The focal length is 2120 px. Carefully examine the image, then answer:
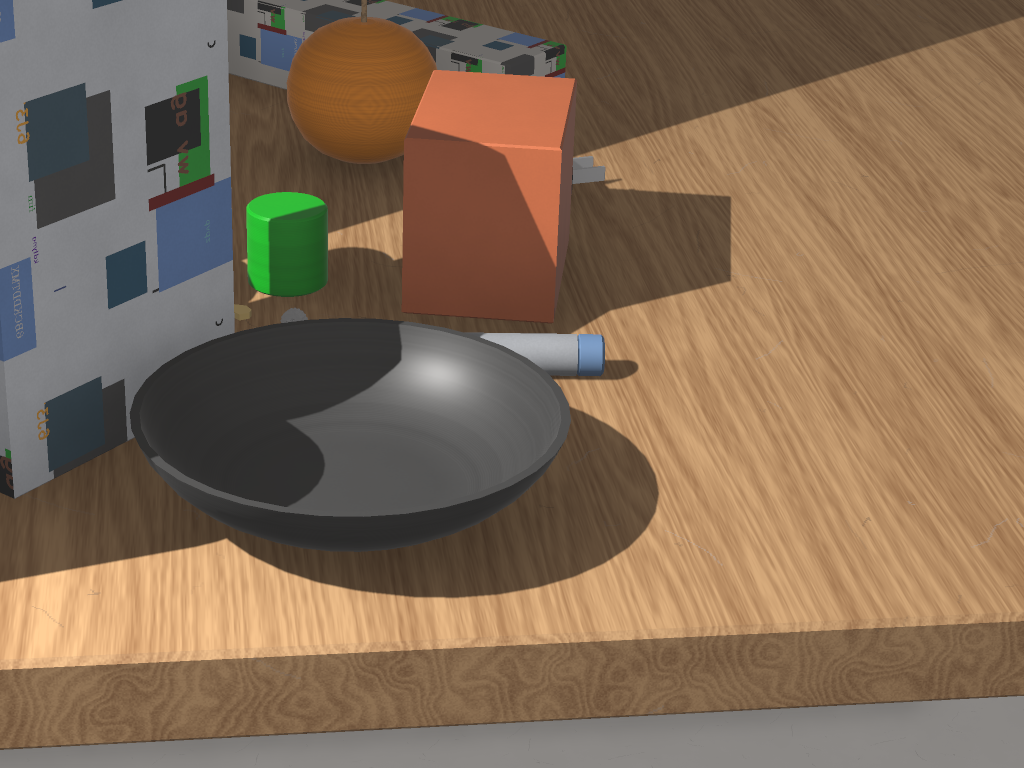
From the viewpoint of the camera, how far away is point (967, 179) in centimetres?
95.5

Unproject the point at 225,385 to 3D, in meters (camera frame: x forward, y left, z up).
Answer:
(0.698, 0.094, 0.000)

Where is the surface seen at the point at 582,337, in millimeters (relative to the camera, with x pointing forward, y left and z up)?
(752, -25, 16)

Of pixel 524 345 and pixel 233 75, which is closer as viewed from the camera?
pixel 524 345

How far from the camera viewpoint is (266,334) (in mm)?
709

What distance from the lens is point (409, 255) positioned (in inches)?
31.11

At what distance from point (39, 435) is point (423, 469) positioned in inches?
4.77

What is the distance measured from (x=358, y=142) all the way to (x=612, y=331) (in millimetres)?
183

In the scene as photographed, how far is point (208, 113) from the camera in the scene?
0.687m

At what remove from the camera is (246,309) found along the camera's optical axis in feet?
2.598

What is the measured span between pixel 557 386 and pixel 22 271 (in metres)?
0.170

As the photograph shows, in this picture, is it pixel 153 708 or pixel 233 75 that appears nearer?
pixel 153 708

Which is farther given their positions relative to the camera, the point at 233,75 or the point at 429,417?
the point at 233,75

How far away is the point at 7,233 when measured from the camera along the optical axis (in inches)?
24.72

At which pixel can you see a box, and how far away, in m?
(488,196), 0.777 m

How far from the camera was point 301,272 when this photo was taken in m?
0.807

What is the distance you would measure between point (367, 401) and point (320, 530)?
0.114 m

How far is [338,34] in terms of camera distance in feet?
3.007
